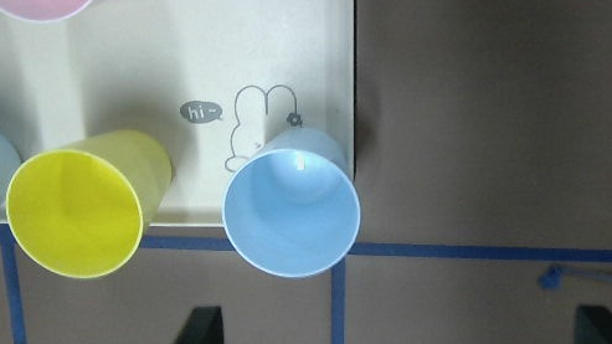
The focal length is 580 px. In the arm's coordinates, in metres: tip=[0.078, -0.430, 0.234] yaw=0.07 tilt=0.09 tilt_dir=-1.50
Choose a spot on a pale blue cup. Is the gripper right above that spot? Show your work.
Pale blue cup: pixel (291, 201)
Going straight down, the gripper lands at: (379, 124)
Gap right in the picture ≈ -0.062 m
Gap up in the picture ≈ -0.051 m
Picture right, in the arm's axes = (cos(yaw), sin(yaw)) = (cos(0.07), sin(0.07)) = (0.998, 0.070)
Picture up, in the arm's axes = (-sin(yaw), cos(yaw)) = (-0.070, 0.998)
Move = gap right × picture right + gap up × picture up = -0.062 × (0.998, 0.070) + (-0.051) × (-0.070, 0.998) = (-0.058, -0.055) m
New position = tip + move = (0.078, -0.430) + (-0.058, -0.055) = (0.020, -0.485) m
Length of the move = √((-0.058)² + (-0.055)²) = 0.080 m
Lined up (within 0.02 m)? 0.080 ≥ 0.02, so no
